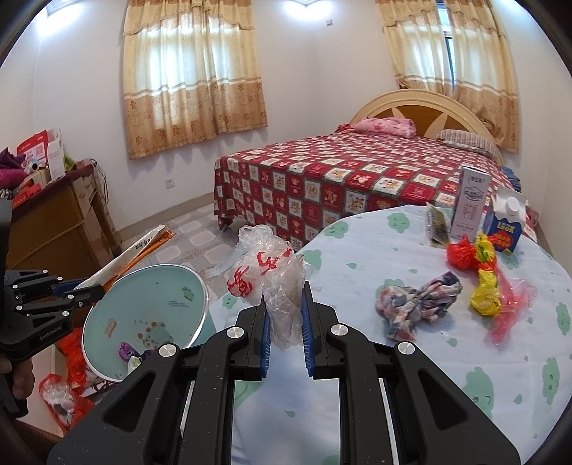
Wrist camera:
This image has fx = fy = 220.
Is the spot at pixel (x=404, y=299) farther from the camera than the spot at pixel (x=378, y=301), or is it the other way around? Return JSON.
Answer:
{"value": "spot at pixel (x=378, y=301)"}
The spot at pixel (x=113, y=305) and the spot at pixel (x=316, y=133): which one is nearer to the camera? Return JSON.
Answer:
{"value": "spot at pixel (x=113, y=305)"}
Find the depth of the spot at pixel (x=361, y=74). (in meters) Roughly is fine. Return JSON.
Answer:
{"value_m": 2.07}
Can you tell me which is farther away, the spot at pixel (x=127, y=352) or the spot at pixel (x=307, y=185)? Return JSON.
Answer:
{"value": "spot at pixel (x=307, y=185)"}
